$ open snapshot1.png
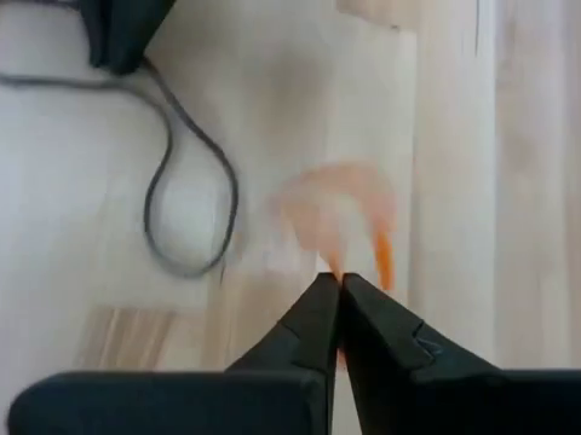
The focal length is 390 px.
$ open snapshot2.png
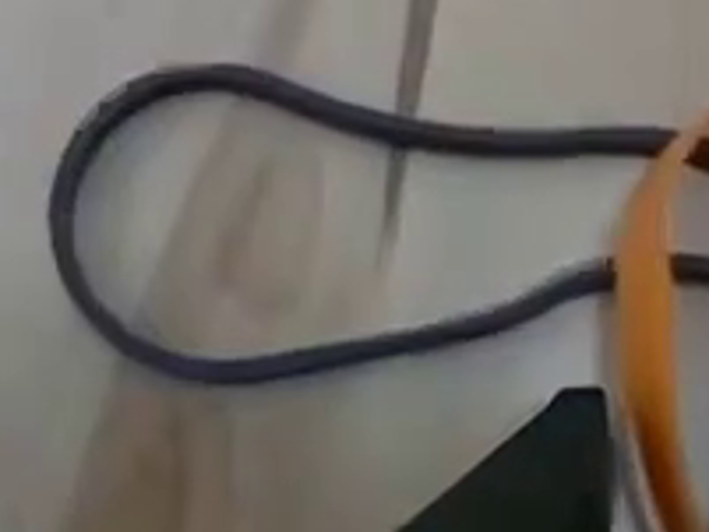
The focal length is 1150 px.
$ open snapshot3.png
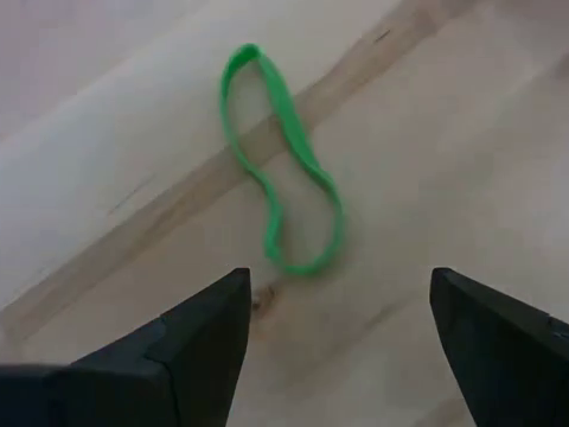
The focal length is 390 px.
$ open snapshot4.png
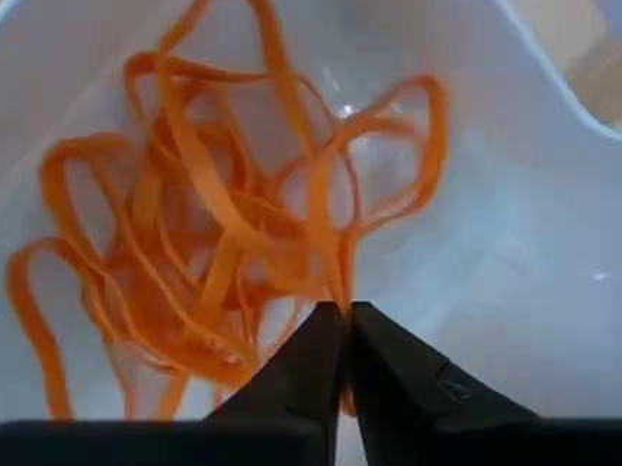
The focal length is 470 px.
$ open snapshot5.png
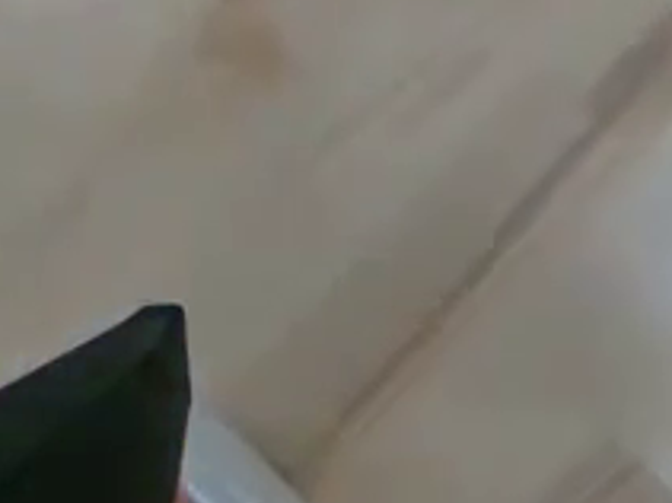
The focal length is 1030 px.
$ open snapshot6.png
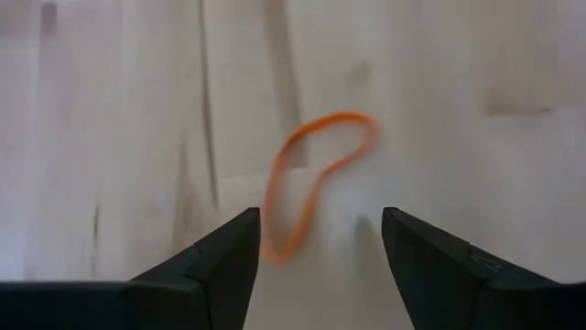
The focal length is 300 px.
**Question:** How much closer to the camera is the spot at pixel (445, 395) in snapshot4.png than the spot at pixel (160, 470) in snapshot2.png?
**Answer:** 4.7cm

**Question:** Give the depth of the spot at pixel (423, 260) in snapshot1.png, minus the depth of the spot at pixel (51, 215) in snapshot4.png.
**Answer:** 4.6cm

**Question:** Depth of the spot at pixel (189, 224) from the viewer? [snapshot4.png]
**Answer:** Approx. 13.3cm

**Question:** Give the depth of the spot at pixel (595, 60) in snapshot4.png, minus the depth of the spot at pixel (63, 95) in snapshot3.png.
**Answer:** 2.0cm

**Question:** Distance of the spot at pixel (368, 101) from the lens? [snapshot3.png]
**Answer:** Approx. 13.1cm

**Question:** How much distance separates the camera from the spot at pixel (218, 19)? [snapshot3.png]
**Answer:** Approx. 13.3cm

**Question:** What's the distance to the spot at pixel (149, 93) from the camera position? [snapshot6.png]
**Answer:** Approx. 15.0cm

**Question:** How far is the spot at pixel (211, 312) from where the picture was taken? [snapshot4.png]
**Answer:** Approx. 13.1cm

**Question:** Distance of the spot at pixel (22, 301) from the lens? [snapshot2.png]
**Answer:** Approx. 11.4cm

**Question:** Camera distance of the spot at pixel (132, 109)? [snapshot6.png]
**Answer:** Approx. 14.8cm

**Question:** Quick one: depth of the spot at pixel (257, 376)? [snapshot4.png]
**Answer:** Approx. 6.9cm

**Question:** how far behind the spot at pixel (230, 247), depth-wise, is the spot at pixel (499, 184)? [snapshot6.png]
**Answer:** Approx. 6.3cm

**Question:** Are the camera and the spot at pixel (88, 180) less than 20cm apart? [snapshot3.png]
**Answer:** Yes

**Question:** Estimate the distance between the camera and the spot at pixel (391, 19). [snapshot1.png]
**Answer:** Approx. 18.9cm

